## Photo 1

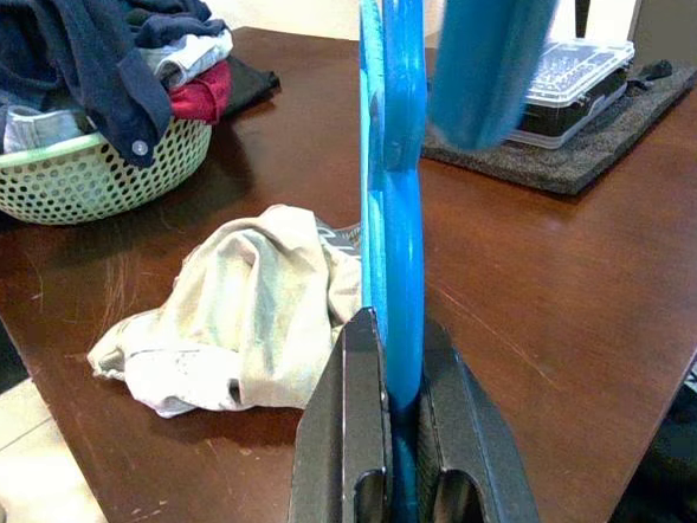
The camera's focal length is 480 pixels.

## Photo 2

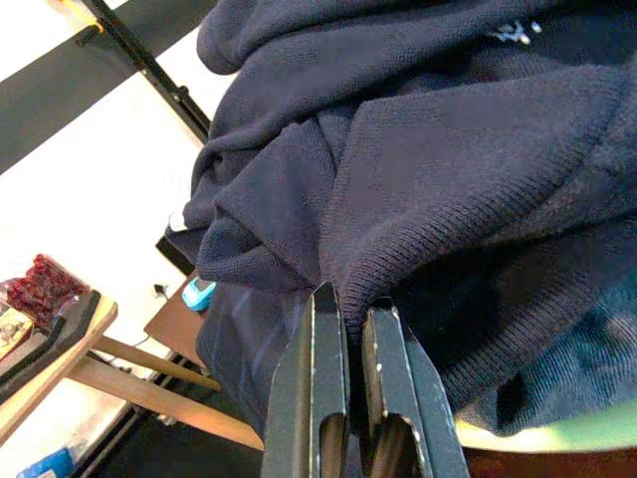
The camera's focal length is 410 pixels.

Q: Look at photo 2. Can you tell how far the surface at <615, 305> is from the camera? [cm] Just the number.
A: 10.6
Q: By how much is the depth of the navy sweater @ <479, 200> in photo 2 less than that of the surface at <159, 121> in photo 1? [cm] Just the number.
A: 31.7
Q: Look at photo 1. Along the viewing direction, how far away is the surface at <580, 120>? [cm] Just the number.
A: 43.4
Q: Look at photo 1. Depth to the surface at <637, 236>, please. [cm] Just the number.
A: 34.0
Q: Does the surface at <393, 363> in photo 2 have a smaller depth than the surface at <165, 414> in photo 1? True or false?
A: true
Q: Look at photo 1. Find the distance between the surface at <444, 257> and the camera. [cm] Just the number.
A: 34.6
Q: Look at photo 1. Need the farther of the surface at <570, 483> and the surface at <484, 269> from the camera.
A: surface at <484, 269>
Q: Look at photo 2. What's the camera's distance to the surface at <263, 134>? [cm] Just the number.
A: 18.5
